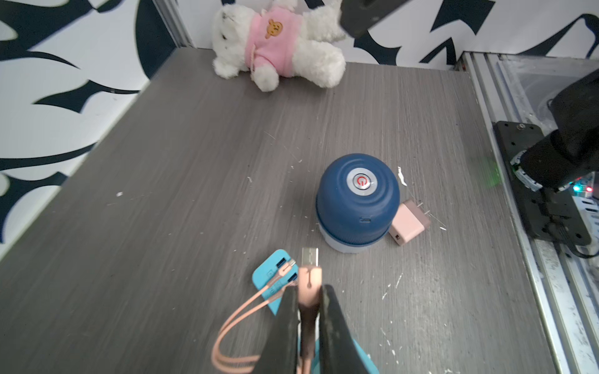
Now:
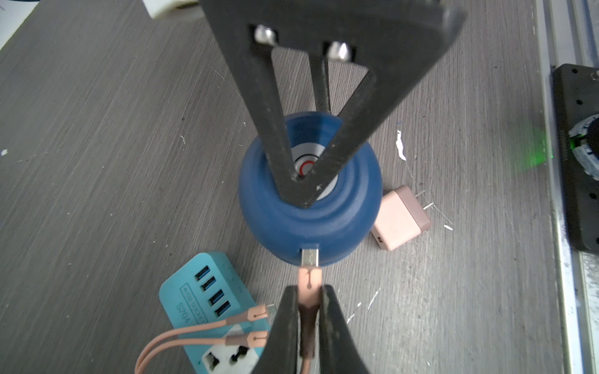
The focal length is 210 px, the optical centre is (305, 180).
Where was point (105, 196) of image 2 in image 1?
[196, 220]
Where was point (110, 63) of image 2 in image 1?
[192, 131]
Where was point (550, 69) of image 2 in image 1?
[491, 124]
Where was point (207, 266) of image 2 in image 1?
[284, 258]
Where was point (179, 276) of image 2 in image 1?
[265, 266]
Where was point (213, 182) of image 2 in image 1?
[274, 206]
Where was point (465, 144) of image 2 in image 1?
[445, 173]
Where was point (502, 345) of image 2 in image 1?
[494, 307]
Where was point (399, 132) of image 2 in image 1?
[399, 167]
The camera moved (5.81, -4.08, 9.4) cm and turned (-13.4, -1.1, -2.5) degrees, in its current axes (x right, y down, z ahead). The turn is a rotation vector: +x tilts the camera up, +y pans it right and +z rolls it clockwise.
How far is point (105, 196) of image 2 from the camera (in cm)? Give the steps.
In image 1: (196, 220)
Lens distortion: small
With the camera's turn undone = (196, 220) rotated by (13.4, 1.1, 2.5) degrees = (202, 166)
Disparity in x = 202 − 105 = 97 px
Pixels from centre = 202 − 305 = -103 px
Depth = (focal length × move right − pixels from centre × move ahead) / disparity = (210 × 5.81 − (-103) × 9.4) / 97 = (1220.1 − (-968.2)) / 97 = 2188.3 / 97 = 22.6 cm
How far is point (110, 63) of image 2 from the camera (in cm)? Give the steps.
In image 1: (192, 131)
Lens distortion: small, but non-square pixels can throw off triangulation
Depth ≈ 27.9 cm
